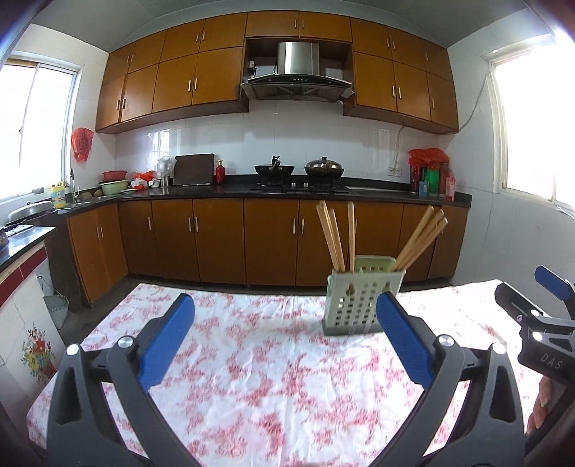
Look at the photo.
Now determine: the surface at (325,217) or the surface at (415,140), which is farther from the camera?
A: the surface at (325,217)
B: the surface at (415,140)
B
What's farther from the viewpoint: the surface at (148,234) or the surface at (224,322)?
A: the surface at (224,322)
B: the surface at (148,234)
B
distance the surface at (415,140) and the surface at (148,234)
A: 8.5 ft
B: 5.8 ft
A
